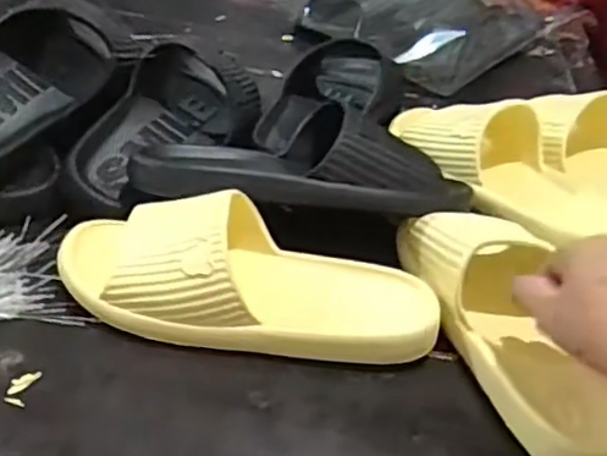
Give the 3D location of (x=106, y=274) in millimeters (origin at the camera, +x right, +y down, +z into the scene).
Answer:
(-126, 30, 472)

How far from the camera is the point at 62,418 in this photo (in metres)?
0.404

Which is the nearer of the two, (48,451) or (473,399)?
(48,451)

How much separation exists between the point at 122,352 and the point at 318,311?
0.125 meters

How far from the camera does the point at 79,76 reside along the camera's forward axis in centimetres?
63.3

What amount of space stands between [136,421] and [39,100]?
0.306 metres

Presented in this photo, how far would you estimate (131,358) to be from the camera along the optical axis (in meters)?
0.448

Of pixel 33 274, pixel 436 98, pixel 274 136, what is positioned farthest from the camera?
pixel 436 98

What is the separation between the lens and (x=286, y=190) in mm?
535

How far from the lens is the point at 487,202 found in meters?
0.615

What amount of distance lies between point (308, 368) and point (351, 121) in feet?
0.604

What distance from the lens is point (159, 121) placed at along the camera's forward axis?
2.093ft

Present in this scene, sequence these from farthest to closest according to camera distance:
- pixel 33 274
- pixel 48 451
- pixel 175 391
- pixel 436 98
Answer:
1. pixel 436 98
2. pixel 33 274
3. pixel 175 391
4. pixel 48 451

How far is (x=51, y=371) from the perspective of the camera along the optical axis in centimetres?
43.0

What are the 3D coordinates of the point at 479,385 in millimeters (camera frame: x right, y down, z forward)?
(110, 99, 473)

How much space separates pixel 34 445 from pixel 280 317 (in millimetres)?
162

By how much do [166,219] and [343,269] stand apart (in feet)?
0.403

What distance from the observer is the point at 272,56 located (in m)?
0.900

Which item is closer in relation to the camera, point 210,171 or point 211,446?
point 211,446

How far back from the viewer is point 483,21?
2.965 feet

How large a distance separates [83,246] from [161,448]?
161mm

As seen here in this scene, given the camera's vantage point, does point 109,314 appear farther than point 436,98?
No

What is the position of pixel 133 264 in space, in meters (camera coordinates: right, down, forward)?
(-0.108, 0.023, 0.467)
